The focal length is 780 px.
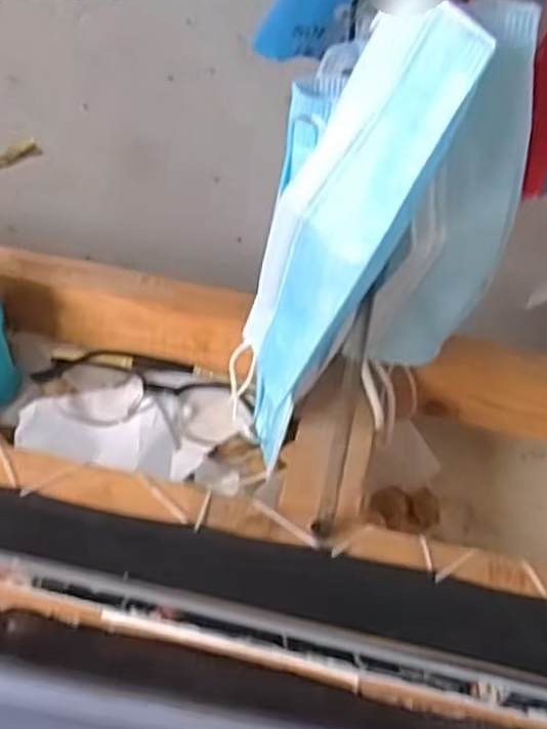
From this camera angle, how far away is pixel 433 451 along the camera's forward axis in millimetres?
465

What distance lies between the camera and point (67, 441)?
43.3 centimetres

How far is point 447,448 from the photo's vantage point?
0.469m

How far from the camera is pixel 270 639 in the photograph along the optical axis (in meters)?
0.370

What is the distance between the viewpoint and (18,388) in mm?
478

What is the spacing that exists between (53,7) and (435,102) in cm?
28.2

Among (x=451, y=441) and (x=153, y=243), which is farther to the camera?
(x=153, y=243)

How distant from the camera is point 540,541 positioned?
439 mm

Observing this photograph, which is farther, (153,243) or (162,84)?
(153,243)

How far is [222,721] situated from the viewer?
38.3 cm

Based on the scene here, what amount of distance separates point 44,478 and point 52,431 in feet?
0.335

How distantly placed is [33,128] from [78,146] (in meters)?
0.030

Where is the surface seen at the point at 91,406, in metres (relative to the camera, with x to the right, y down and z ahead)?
(-0.107, 0.025, 0.456)

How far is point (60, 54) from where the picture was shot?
46.9 centimetres

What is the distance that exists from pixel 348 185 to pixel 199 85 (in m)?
0.225

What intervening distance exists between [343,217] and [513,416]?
0.206 m

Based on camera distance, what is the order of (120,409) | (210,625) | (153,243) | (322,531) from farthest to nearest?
1. (153,243)
2. (120,409)
3. (210,625)
4. (322,531)

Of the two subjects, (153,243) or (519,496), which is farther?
(153,243)

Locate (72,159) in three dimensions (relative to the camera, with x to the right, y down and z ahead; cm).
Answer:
(-13.6, -13.9, 53.0)

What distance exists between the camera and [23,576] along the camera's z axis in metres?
0.382

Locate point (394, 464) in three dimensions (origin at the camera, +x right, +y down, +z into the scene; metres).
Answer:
(0.070, 0.058, 0.448)

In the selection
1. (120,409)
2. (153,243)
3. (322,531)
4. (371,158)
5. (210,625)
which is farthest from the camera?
(153,243)
